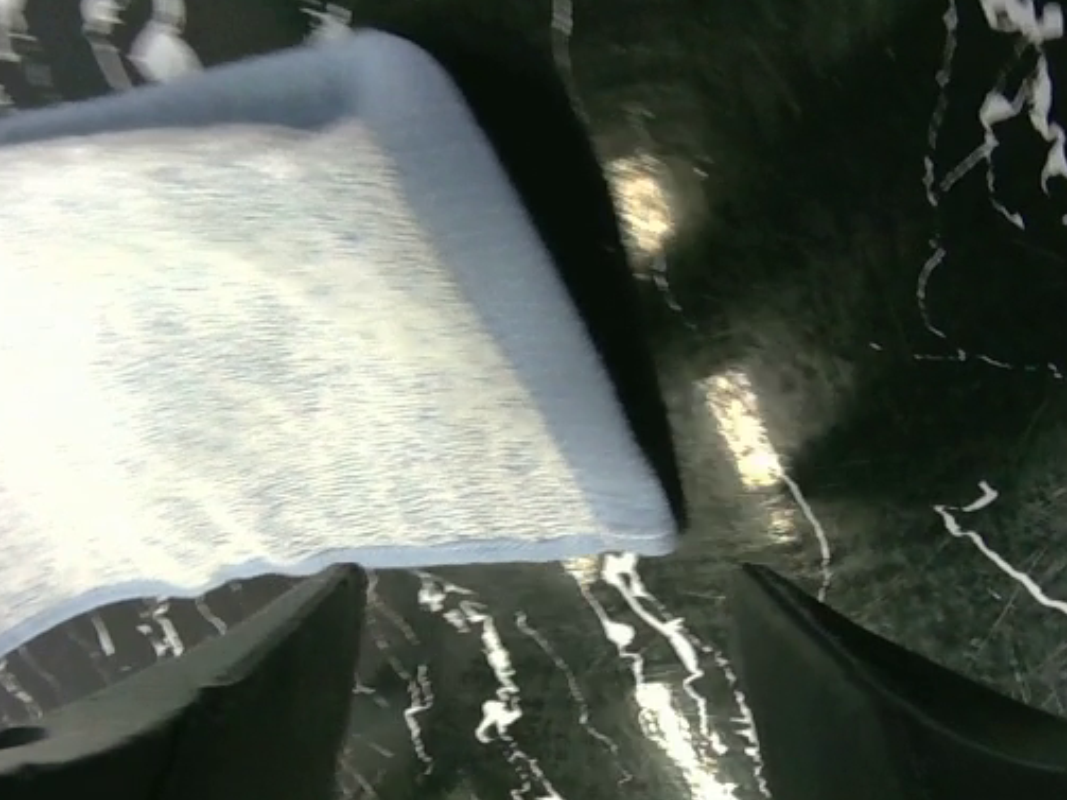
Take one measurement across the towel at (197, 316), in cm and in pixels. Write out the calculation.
Physical size ~ 12.8 cm
Edge pixels: (145, 90), (258, 573)
Size in the image = sqrt((258 - 145)**2 + (573 - 90)**2) = 496 px
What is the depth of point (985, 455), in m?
0.14
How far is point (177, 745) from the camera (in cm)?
7.9
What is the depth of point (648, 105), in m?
0.14
